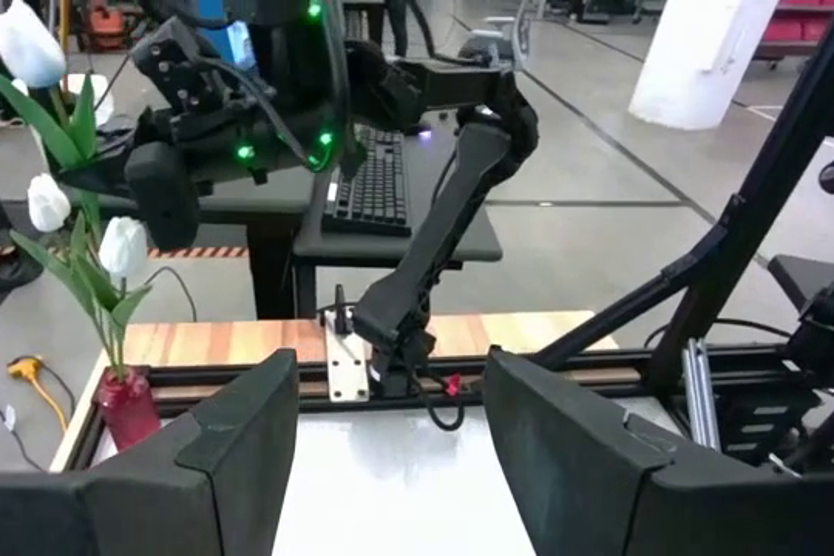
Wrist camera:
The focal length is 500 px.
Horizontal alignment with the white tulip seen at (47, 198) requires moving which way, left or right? left
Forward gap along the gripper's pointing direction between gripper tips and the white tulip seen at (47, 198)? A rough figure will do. 323 millimetres
